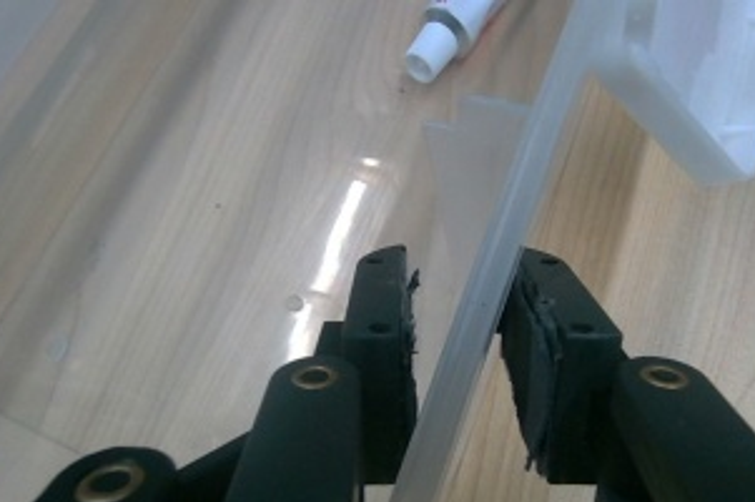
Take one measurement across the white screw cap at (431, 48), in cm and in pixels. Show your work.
Real size ≈ 2.0 cm
Edges: (410, 74), (447, 31)
Size in pixels = √((447 - 410)² + (74 - 31)²) = 57 px
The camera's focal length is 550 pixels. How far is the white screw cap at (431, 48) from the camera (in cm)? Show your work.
Depth = focal length · real size / size in pixels = 550 · 2.0 / 57 = 19.3 cm
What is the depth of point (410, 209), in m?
0.191
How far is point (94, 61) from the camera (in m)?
0.238
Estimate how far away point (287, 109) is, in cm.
21.3
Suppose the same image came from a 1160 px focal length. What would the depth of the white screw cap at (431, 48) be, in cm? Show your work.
Depth = focal length · real size / size in pixels = 1160 · 2.0 / 57 = 40.7 cm
